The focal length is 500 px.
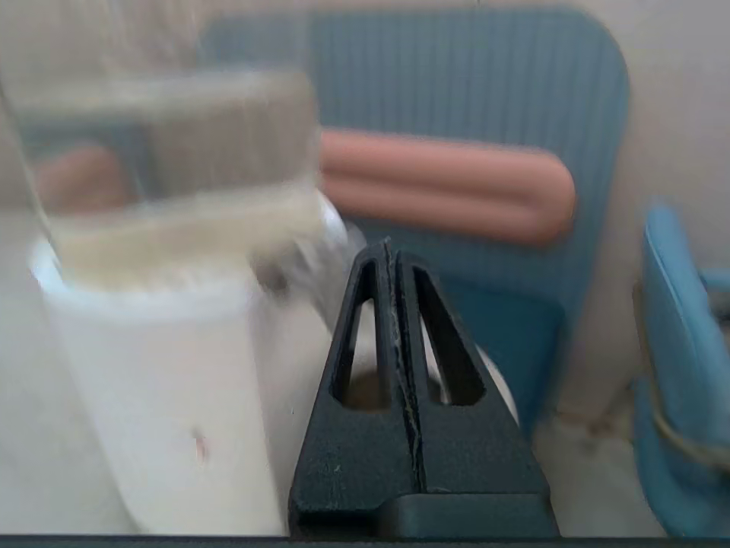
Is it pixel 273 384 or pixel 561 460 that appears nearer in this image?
pixel 273 384

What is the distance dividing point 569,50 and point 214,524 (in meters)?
1.040

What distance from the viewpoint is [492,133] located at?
3.740 ft

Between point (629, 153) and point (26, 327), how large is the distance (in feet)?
3.819

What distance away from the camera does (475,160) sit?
1.157 metres

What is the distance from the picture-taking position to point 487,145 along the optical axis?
1.157 meters

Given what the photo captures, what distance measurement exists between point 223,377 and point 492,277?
106.8 centimetres

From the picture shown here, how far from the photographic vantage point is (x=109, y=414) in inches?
13.93

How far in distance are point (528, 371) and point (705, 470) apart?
15.55 inches

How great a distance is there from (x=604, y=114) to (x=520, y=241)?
1.054ft

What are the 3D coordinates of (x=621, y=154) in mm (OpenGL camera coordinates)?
(534, 248, -1059)

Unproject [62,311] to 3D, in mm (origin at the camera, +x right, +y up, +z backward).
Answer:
(-198, -25, -314)

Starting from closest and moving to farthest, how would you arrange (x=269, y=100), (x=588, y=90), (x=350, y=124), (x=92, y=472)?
(x=269, y=100) < (x=92, y=472) < (x=588, y=90) < (x=350, y=124)

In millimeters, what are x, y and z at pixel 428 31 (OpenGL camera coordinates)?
(137, 529, -1093)

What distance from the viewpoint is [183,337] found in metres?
0.306

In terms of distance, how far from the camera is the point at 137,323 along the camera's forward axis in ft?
0.986

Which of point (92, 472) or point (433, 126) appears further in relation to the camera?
point (433, 126)

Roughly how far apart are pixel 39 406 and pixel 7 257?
533 mm

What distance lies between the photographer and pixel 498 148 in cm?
114.8

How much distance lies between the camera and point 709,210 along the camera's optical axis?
3.424 feet

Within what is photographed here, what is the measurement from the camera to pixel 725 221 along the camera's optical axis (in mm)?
1045

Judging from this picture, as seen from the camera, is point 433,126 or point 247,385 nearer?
point 247,385

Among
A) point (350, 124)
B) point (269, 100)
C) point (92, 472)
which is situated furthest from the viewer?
point (350, 124)
